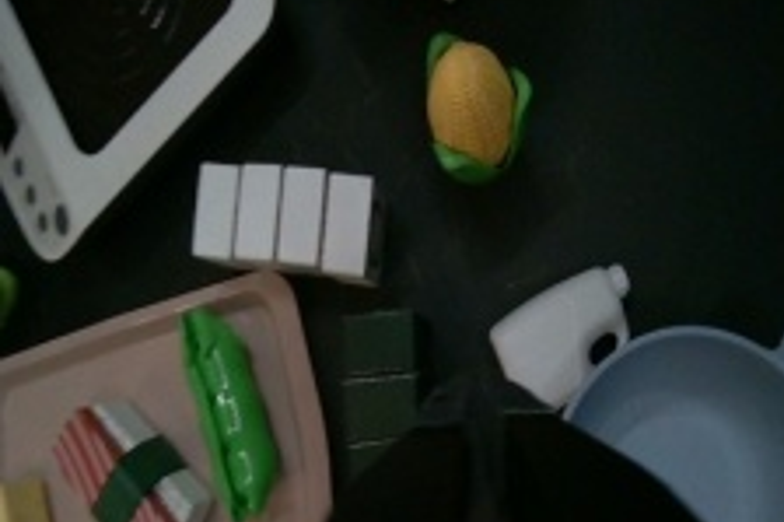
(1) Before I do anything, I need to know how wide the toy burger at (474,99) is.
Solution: Close to 4.3 cm.
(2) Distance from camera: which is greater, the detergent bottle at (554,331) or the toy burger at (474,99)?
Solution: The farther one is the detergent bottle.
